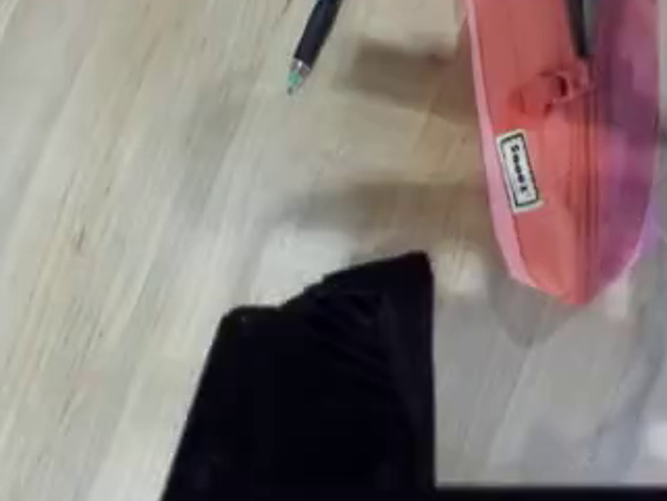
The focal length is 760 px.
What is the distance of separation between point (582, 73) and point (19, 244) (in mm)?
301

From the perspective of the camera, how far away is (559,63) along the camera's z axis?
0.969ft

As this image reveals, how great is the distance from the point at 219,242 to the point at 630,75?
220mm

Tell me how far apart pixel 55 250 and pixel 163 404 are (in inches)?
3.89

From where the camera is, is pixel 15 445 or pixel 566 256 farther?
pixel 15 445

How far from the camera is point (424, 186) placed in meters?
0.39

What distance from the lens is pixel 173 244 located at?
40.9 centimetres

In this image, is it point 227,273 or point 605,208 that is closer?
point 605,208

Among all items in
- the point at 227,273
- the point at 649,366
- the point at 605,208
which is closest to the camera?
the point at 605,208

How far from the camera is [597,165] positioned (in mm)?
295

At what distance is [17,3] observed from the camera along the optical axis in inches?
16.79

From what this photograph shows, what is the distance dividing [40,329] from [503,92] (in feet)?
0.88

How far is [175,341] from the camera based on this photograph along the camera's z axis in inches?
16.01

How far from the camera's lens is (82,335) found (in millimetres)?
415

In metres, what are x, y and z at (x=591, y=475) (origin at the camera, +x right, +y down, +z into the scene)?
(0.129, 0.113, 0.371)

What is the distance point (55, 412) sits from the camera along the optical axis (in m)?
0.42

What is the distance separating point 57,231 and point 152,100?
8.5 cm

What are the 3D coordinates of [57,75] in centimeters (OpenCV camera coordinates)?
(-14.5, -9.3, 42.2)

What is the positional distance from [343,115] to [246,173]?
0.06 m

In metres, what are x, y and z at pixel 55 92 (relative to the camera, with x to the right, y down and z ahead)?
(-0.146, -0.084, 0.421)

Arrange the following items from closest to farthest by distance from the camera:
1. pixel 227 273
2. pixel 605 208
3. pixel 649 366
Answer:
pixel 605 208 < pixel 649 366 < pixel 227 273

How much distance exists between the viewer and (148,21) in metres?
0.41

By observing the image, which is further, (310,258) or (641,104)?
(310,258)
